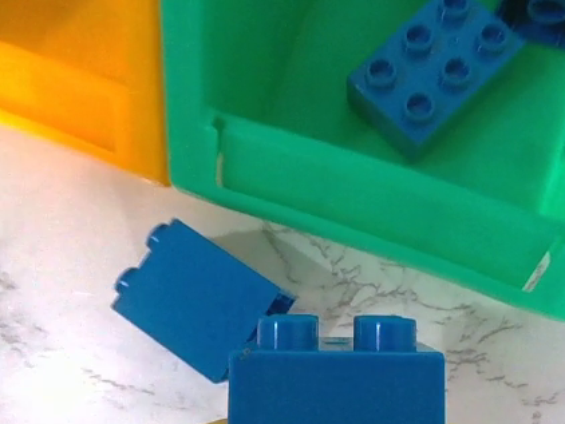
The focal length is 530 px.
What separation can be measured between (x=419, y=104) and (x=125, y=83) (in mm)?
85

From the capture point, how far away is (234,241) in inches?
7.24

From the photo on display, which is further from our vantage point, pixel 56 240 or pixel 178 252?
pixel 56 240

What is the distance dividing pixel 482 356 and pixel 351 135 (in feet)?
0.28

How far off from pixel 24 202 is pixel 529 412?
18.9 centimetres

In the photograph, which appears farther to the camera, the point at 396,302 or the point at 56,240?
the point at 56,240

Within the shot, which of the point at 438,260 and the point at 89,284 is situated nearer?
the point at 438,260

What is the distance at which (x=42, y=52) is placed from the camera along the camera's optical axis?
21.2 centimetres

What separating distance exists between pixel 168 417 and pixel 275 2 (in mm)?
137

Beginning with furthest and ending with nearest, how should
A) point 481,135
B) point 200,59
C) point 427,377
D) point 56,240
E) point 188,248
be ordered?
point 56,240 > point 481,135 > point 188,248 > point 200,59 > point 427,377

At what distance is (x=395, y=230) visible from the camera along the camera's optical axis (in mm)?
138

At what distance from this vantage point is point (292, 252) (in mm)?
179

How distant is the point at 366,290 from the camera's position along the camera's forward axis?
0.564 ft

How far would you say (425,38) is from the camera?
0.17 m

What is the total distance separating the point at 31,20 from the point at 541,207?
0.657ft

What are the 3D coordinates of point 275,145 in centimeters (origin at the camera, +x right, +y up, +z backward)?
(-0.2, 1.7, -13.9)

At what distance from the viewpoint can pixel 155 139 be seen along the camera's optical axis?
15.1 cm

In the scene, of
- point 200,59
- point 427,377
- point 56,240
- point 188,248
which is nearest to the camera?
point 427,377

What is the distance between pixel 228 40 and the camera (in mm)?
142

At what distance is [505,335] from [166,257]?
0.354ft

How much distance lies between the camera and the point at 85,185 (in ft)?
0.65

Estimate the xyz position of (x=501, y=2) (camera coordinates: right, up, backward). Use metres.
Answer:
(0.069, 0.067, -0.165)

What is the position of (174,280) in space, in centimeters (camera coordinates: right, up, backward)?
(-3.0, -2.0, -15.1)
